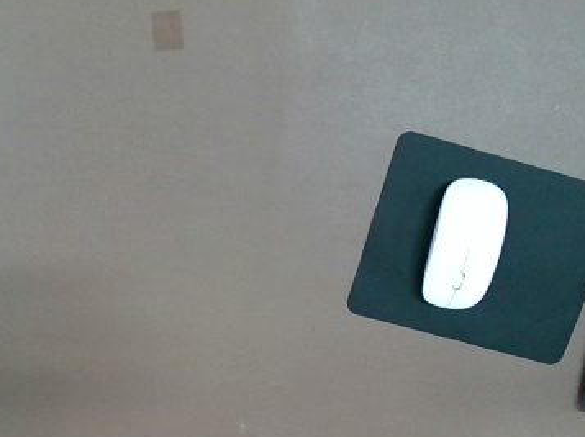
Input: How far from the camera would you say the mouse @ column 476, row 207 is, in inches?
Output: Roughly 20.5 in.
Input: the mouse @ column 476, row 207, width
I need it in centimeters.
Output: Roughly 5.7 cm.
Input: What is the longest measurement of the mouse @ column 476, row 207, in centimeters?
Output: Roughly 11.0 cm.
